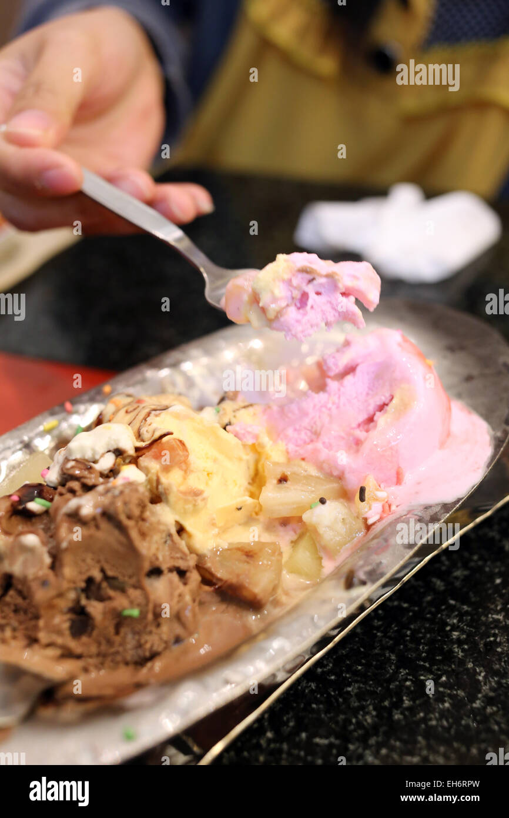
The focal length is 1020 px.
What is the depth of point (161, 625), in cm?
28.9
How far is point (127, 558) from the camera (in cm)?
28.5
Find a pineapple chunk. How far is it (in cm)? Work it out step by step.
Location: (244, 570)
Opposite edges: (197, 564), (280, 575)
Span in pixels = √((280 - 197)² + (575 - 564)²) = 84 px
Physical span ≈ 2.5 cm
Distance = focal length · physical span / span in pixels = 1020 · 2.5 / 84 = 30.4 cm
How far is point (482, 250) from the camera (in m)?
0.532
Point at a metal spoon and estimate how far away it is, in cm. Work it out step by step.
Location: (160, 232)
Opposite edges: (83, 172), (225, 284)
Span in pixels = √((225 - 83)² + (284 - 172)²) = 181 px
Physical span ≈ 6.4 cm
Distance = focal length · physical span / span in pixels = 1020 · 6.4 / 181 = 36.1 cm
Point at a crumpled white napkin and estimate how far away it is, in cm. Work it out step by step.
Location: (404, 232)
Opposite edges: (295, 228), (500, 233)
Span in pixels = √((500 - 295)² + (233 - 228)²) = 205 px
Physical span ≈ 10.5 cm
Distance = focal length · physical span / span in pixels = 1020 · 10.5 / 205 = 52.2 cm
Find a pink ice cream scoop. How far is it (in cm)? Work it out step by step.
Location: (368, 412)
Opposite edges: (286, 446), (439, 383)
Span in pixels = √((439 - 286)² + (446 - 383)²) = 165 px
Physical span ≈ 5.6 cm
Distance = focal length · physical span / span in pixels = 1020 · 5.6 / 165 = 34.6 cm
